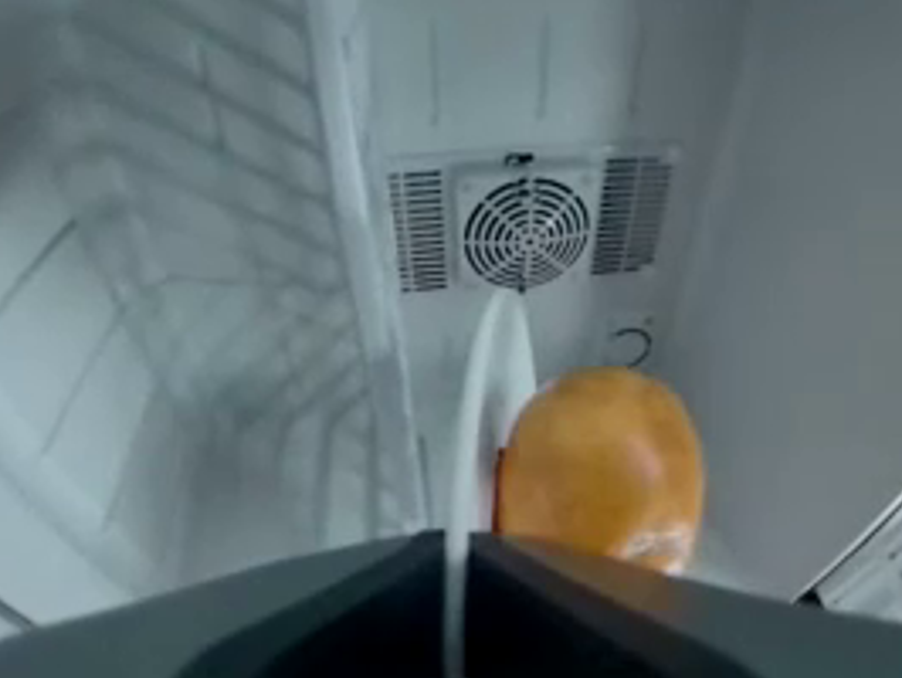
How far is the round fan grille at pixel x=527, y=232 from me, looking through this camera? 0.315 m
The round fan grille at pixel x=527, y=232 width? 0.080 m
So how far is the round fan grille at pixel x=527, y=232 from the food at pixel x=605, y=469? 0.195 m
